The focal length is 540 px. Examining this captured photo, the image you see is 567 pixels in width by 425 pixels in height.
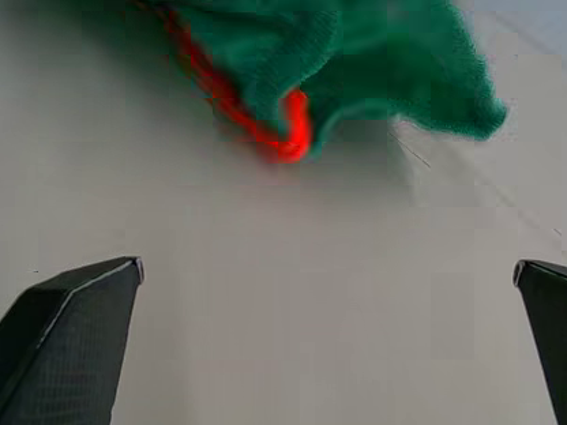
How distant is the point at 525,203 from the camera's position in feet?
1.218

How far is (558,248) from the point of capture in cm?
34.0

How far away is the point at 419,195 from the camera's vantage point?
32.0cm

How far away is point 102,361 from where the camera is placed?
0.269ft

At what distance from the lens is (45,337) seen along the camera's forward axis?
66 mm

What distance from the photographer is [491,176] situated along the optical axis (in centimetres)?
38.2

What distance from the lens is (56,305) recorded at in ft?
0.234

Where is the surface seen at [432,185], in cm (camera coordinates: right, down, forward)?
(9.4, -1.7, 33.7)

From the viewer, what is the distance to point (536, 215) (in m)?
0.364

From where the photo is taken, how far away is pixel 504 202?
0.361m

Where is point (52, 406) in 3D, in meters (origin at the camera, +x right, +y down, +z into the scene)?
(-0.029, 0.024, 0.066)
